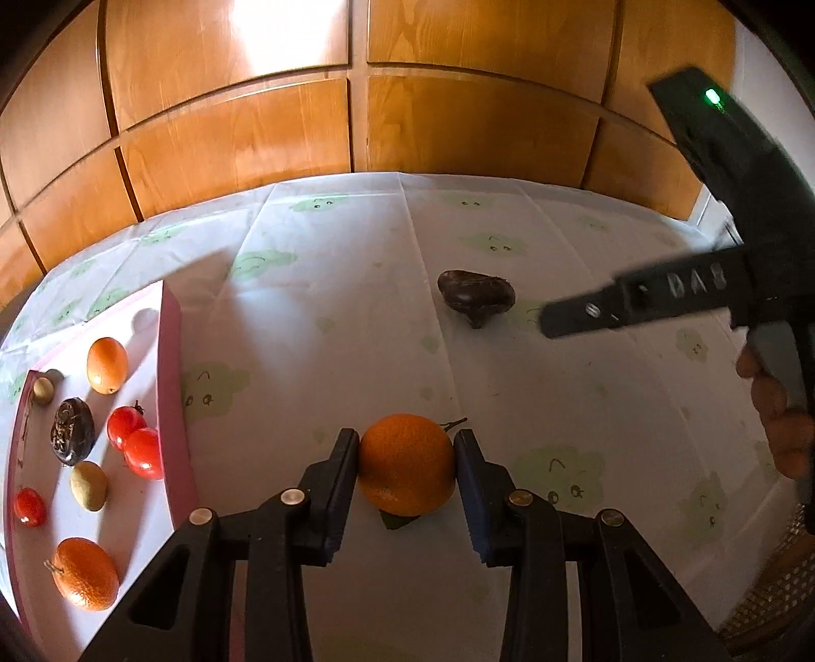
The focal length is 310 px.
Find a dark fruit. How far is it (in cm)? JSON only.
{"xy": [479, 297], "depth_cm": 17.7}
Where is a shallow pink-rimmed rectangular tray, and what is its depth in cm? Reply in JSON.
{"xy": [137, 320], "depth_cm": 17.7}
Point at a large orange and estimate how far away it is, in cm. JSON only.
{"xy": [406, 451], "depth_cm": 10.1}
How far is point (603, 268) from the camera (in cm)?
26.5
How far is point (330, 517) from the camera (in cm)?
6.8
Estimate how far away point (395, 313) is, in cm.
20.1
